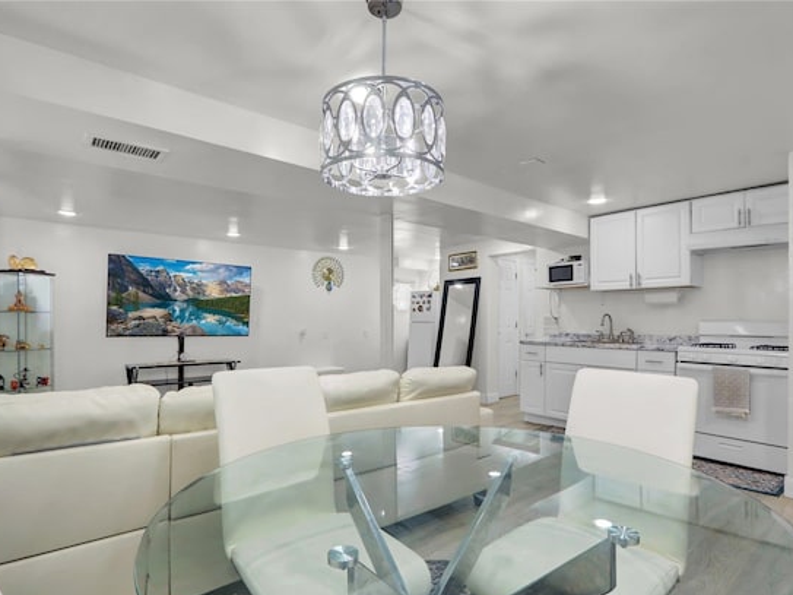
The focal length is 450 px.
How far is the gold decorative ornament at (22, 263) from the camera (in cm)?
491.4
